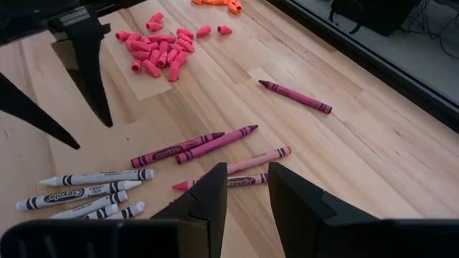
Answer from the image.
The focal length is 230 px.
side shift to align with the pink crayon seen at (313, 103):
right by 0.087m
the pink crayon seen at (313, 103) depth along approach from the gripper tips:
0.168m
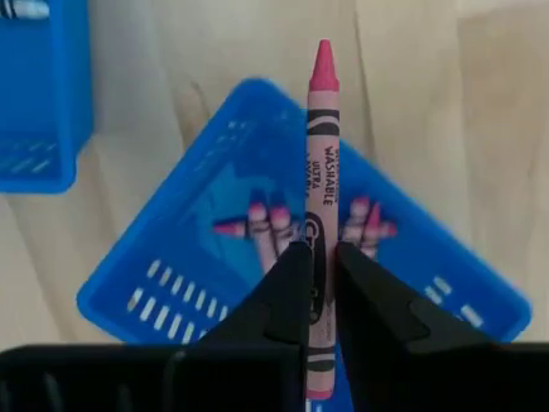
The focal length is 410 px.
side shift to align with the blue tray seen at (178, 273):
left by 0.066m
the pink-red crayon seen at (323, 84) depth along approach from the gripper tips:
0.007m
